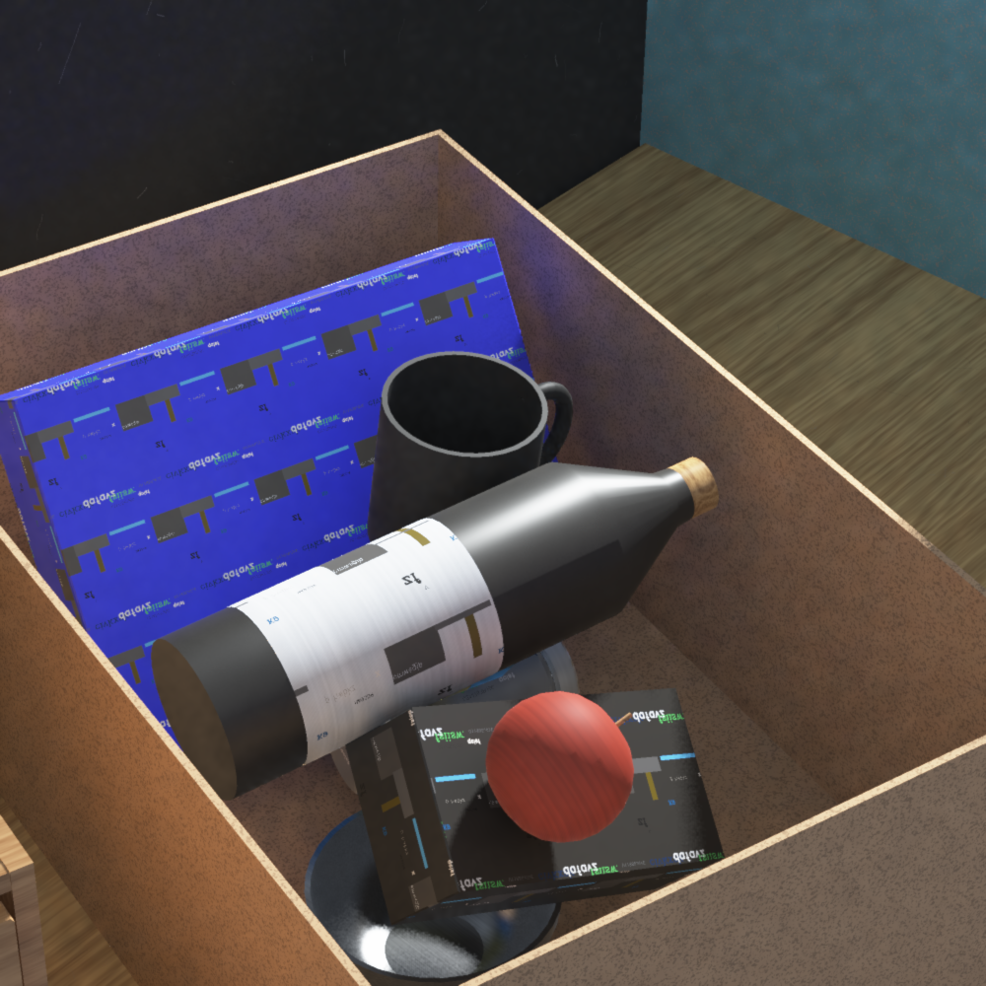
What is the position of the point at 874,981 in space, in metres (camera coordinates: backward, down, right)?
(-1.430, 0.240, 0.187)

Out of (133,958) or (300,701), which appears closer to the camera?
(300,701)

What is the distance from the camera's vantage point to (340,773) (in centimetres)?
164.3

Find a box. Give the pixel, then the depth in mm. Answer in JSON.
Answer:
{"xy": [484, 851], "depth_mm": 1414}

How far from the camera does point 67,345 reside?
5.623ft

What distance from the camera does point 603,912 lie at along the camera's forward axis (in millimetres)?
1575

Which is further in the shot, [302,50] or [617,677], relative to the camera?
[302,50]

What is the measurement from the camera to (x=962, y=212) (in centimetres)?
201.9

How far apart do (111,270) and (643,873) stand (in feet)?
1.61

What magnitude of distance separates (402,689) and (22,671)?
21.4 cm

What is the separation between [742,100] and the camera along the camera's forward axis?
2.11 meters

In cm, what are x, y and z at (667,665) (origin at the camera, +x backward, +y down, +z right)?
(-173.2, 10.2, 10.4)

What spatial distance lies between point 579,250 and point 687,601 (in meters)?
0.22

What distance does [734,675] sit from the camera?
5.565 feet

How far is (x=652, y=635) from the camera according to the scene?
5.751 feet

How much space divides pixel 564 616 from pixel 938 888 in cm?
23.4

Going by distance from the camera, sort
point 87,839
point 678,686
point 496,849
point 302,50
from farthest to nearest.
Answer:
point 302,50 → point 678,686 → point 87,839 → point 496,849

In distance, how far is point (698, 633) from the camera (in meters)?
1.72
